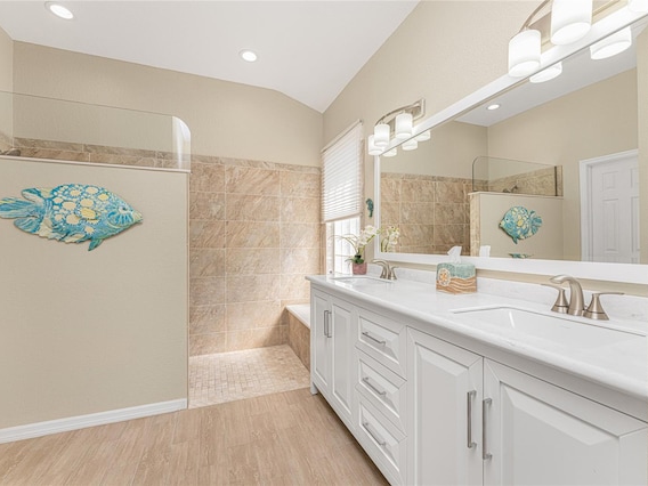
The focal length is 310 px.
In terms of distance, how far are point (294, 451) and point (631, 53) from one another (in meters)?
2.32

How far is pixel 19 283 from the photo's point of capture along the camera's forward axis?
194 cm

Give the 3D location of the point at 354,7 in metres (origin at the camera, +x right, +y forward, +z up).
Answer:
(0.22, 2.22, 1.69)

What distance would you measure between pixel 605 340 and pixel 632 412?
385mm

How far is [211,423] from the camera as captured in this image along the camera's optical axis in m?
2.06

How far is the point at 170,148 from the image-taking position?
2322 millimetres

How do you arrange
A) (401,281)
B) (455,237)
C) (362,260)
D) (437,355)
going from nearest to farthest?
(437,355), (455,237), (401,281), (362,260)

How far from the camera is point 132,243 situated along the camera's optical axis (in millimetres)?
2139

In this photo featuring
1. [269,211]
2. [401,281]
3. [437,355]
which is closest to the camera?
[437,355]

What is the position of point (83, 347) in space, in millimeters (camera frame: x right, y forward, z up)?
(-1587, 2060, -690)

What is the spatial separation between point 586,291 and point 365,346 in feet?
3.09

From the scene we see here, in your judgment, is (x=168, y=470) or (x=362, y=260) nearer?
(x=168, y=470)

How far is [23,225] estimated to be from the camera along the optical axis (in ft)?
6.33

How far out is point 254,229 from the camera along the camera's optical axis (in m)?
3.54

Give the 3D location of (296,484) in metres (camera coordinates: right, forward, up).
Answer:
(-0.14, 1.53, -1.19)

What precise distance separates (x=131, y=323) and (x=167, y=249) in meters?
0.56

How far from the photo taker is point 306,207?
3.76 meters

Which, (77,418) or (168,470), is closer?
(168,470)

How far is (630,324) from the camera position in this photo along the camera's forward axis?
98cm

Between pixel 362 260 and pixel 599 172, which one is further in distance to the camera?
pixel 362 260

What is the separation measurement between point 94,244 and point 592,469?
2.56 meters

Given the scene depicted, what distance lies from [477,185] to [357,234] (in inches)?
61.5

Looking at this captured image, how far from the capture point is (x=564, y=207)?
4.21 ft
